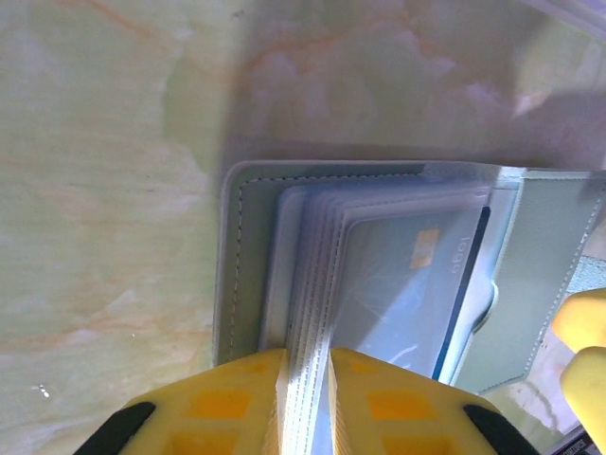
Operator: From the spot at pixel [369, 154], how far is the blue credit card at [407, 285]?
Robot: 3.6 cm
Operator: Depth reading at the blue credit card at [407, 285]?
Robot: 9.9 cm
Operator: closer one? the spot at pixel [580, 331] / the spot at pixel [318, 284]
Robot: the spot at pixel [318, 284]
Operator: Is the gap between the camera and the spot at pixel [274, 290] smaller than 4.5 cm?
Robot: no
